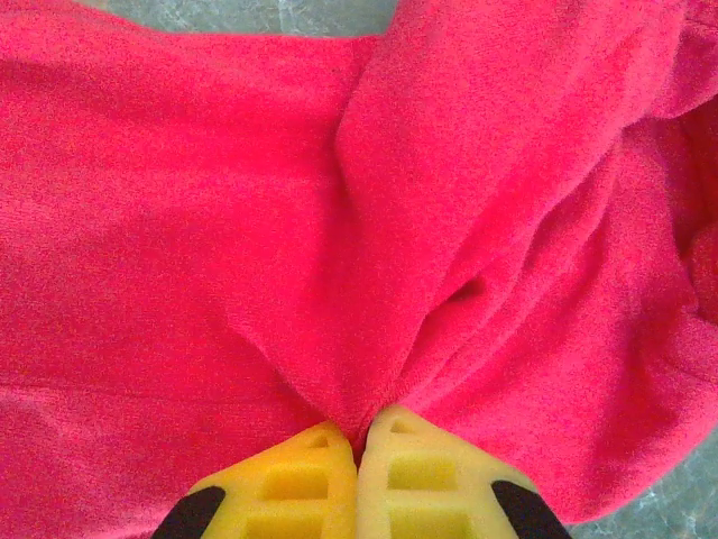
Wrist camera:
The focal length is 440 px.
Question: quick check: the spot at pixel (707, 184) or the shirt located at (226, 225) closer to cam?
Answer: It looks like the shirt located at (226, 225) is nearer.

